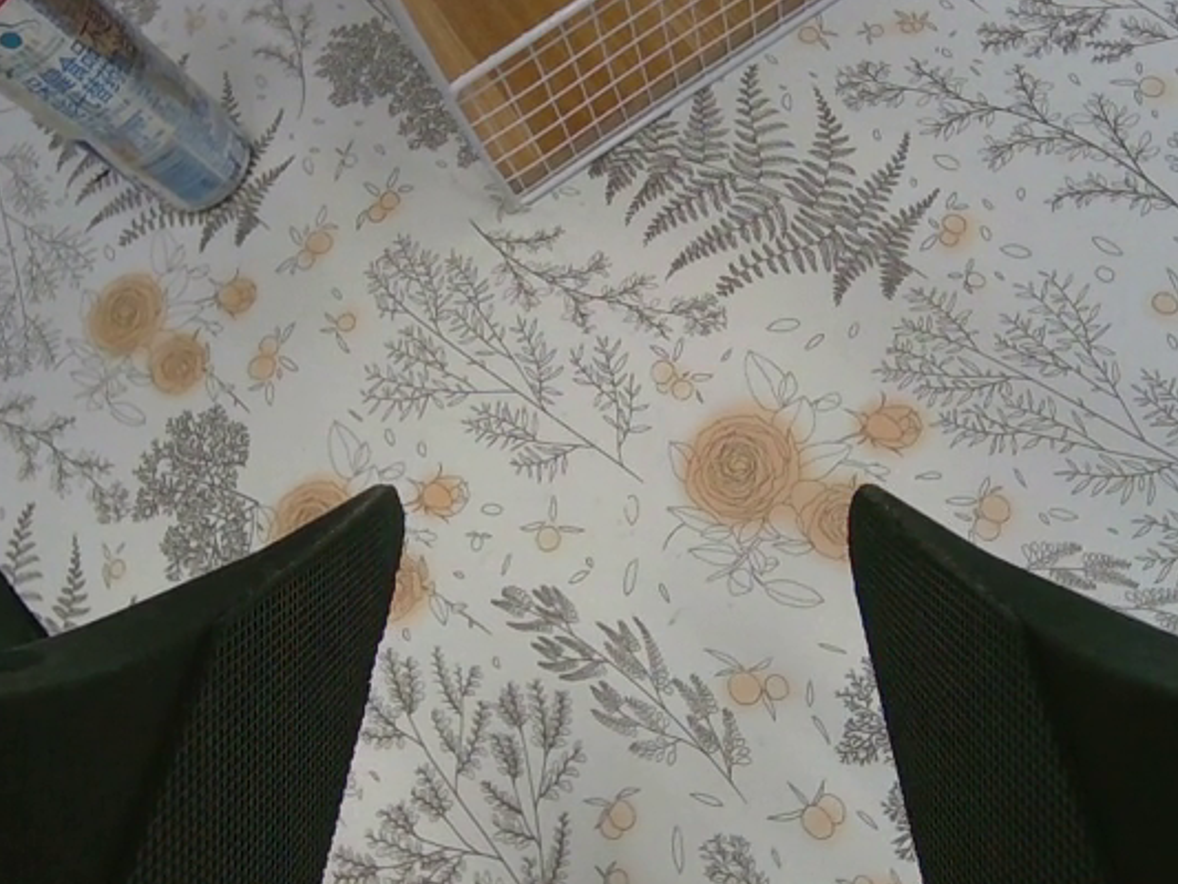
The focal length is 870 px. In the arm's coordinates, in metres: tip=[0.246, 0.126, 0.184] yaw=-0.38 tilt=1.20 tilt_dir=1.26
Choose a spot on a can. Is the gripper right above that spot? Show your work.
Can: at (7, 12)
Where the gripper would land: (721, 596)
Gap right in the image ≈ -0.218 m
Gap up in the image ≈ 0.181 m
Image right, in the arm's axes = (cos(yaw), sin(yaw)) = (cos(-0.38), sin(-0.38)) = (0.929, -0.371)
Image up, in the arm's axes = (-sin(yaw), cos(yaw)) = (0.371, 0.929)
Move = gap right × image right + gap up × image up = -0.218 × (0.929, -0.371) + 0.181 × (0.371, 0.929) = (-0.135, 0.249) m
New position = tip + move = (0.246, 0.126) + (-0.135, 0.249) = (0.111, 0.375) m
Length of the move = √((-0.135)² + 0.249²) = 0.283 m
Lined up (within 0.02 m)? 0.283 ≥ 0.02, so no
